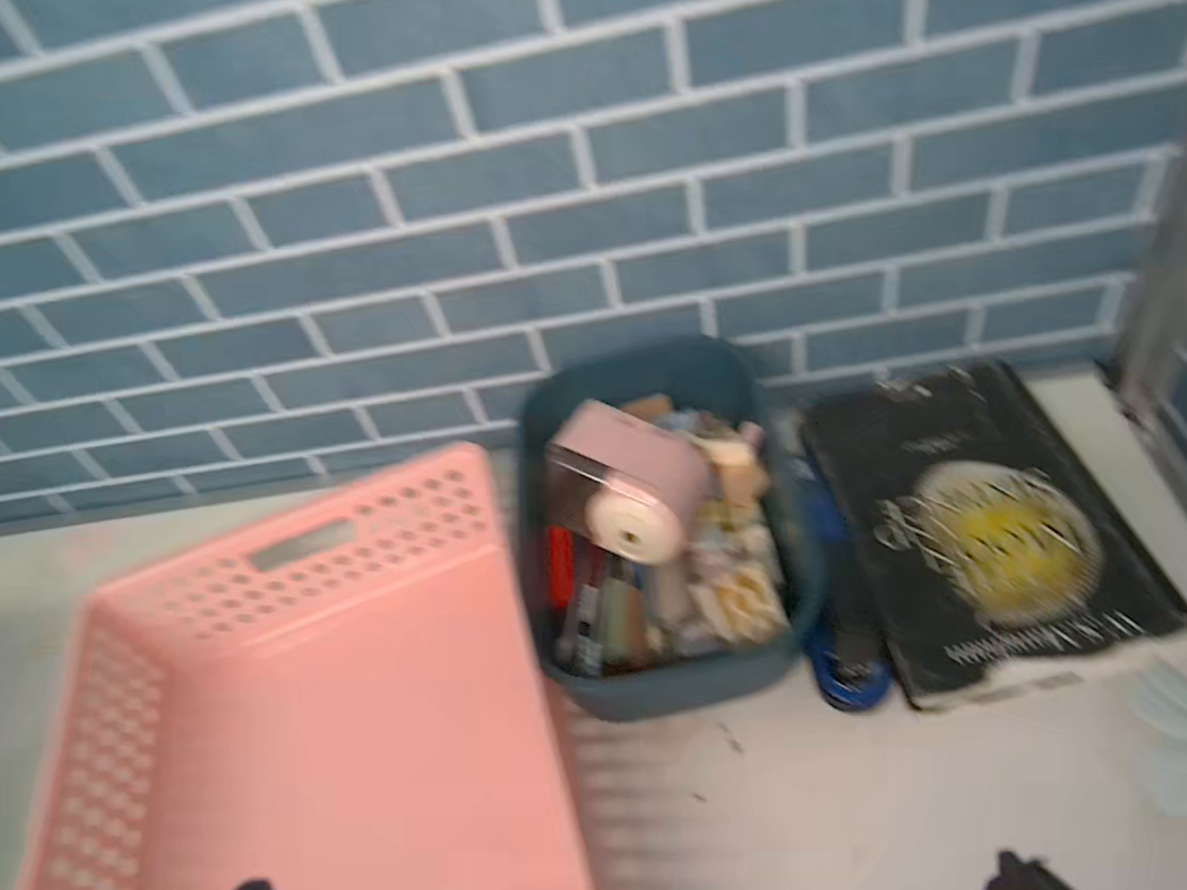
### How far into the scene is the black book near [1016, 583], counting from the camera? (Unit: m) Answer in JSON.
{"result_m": 0.409}

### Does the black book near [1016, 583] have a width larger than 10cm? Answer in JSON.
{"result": true}

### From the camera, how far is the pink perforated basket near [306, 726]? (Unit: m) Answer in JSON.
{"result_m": 0.449}

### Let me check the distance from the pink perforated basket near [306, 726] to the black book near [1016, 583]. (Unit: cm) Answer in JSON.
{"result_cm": 42.9}

